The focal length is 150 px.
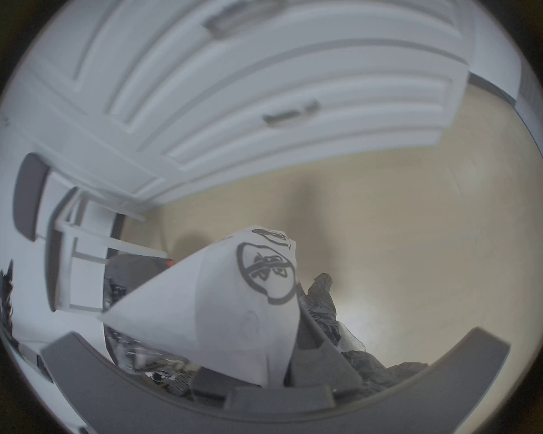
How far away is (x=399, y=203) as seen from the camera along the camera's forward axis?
26.4cm

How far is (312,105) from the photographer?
0.23 metres

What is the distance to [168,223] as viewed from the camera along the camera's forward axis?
55.3cm

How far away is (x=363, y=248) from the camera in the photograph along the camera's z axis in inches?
10.70

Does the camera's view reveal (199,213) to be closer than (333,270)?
No

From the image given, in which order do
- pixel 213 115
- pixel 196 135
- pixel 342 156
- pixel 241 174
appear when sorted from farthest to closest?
1. pixel 241 174
2. pixel 342 156
3. pixel 196 135
4. pixel 213 115

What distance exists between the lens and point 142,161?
0.34 metres

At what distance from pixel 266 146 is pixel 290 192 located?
132mm

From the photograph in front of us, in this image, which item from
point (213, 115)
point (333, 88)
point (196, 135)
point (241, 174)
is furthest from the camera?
point (241, 174)

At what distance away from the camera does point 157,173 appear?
1.329 ft

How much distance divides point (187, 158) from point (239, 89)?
244mm

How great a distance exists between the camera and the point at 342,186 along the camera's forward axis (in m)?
0.33

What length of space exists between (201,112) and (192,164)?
0.18 m

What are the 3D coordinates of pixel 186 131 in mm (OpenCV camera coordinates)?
(-191, -192, 272)

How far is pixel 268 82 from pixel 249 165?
24.0 centimetres

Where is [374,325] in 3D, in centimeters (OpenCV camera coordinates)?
(20.2, 21.4, 20.9)

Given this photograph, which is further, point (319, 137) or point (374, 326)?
point (319, 137)

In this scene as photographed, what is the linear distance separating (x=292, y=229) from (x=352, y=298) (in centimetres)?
20.0

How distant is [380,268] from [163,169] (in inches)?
25.05

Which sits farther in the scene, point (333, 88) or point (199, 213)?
point (199, 213)

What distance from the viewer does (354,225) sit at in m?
0.29

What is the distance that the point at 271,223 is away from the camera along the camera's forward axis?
1.211 feet

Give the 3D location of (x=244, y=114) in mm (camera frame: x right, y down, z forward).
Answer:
(-52, -201, 249)
